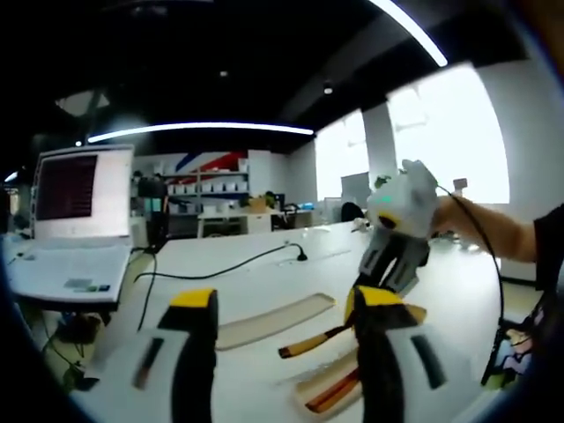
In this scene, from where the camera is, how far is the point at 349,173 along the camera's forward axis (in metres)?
3.557

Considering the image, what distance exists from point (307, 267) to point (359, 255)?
0.213 meters

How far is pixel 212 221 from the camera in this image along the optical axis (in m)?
4.094

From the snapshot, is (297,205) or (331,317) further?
(297,205)

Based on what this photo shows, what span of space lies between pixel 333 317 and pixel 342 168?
3.778 meters

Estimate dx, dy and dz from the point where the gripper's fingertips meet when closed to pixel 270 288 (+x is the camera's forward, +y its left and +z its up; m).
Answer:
(0.280, 0.038, -0.134)

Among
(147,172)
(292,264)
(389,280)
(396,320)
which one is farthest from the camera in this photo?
(147,172)

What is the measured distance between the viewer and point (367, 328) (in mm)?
68

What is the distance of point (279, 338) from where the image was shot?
22.7 centimetres

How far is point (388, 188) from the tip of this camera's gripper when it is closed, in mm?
136

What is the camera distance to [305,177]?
5045 mm

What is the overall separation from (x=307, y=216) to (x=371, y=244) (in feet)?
10.714

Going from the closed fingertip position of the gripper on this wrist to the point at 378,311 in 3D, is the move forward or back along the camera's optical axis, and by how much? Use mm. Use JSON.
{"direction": "back", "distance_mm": 48}

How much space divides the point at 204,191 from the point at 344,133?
385.4 centimetres

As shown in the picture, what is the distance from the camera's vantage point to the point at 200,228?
2.946 m

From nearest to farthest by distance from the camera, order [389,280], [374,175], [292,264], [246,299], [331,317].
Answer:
[389,280], [331,317], [246,299], [292,264], [374,175]

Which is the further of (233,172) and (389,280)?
(233,172)

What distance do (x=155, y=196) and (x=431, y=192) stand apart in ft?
13.391

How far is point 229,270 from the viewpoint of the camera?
0.480 meters

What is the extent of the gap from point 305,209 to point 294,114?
2.101 metres

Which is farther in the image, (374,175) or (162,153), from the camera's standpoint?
(162,153)

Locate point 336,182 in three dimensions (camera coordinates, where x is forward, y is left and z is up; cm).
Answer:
(394.2, -107.6, 60.5)

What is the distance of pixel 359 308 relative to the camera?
0.086 m

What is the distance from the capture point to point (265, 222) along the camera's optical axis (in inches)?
121.72

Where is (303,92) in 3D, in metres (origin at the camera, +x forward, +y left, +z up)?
(2.749, -0.283, 2.074)

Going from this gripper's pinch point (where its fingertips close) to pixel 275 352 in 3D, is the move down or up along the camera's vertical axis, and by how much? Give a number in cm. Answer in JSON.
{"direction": "down", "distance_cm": 14.4}

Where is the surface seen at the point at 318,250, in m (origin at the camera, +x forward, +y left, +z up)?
(0.714, -0.124, -0.161)
